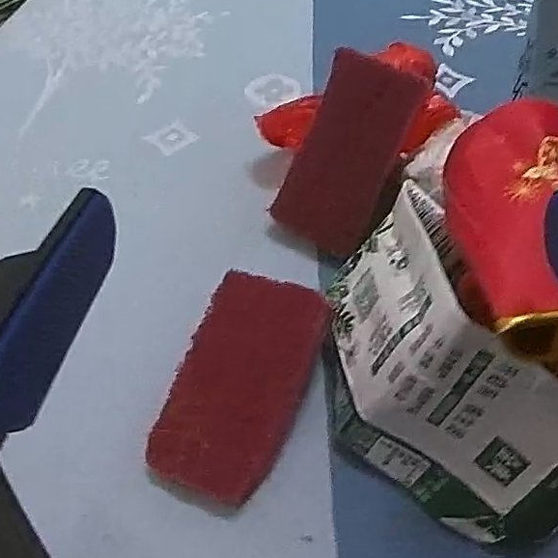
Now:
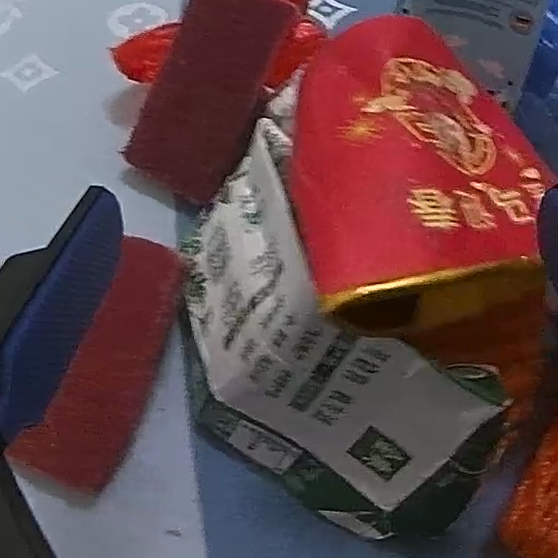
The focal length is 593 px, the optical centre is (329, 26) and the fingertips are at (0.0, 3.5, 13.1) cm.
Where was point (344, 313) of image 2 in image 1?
[501, 341]
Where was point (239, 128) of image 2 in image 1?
[378, 188]
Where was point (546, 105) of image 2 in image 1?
out of view
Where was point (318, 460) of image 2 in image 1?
[445, 471]
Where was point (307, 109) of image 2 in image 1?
[466, 174]
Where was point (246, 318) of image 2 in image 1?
[395, 346]
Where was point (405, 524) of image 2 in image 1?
[517, 527]
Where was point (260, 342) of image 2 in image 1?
[407, 364]
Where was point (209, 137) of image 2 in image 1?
[350, 196]
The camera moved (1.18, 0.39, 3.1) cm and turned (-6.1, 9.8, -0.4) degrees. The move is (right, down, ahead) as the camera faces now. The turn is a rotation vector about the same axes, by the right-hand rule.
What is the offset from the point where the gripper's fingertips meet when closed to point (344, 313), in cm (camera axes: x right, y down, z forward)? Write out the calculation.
In image 1: (501, 341)
Lens distortion: too large to triangulate
Depth by eye ~ 11.1 cm
Right of the camera ~ 0.3 cm
Down from the camera ~ 5.9 cm
Offset = (right, down, depth) - fingertips = (0.3, 5.9, 11.1) - (0.0, 3.5, 13.1) = (0.3, 2.4, -2.0) cm
Would closing now pinch that exact spot? maybe
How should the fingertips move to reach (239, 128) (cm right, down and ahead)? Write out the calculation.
In image 1: (378, 188)
Lens distortion: too large to triangulate
Depth by eye ~ 21.8 cm
Right of the camera = (x - centre x) * depth / focal length = (239 - 329) * 21.8 / 593 = -3.3 cm
Down from the camera = (y - centre y) * depth / focal length = (128 - 26) * 21.8 / 593 = 3.7 cm
Offset = (right, down, depth) - fingertips = (-3.3, 3.7, 21.8) - (0.0, 3.5, 13.1) = (-3.3, 0.2, 8.7) cm
Would closing now pinch that exact spot? no
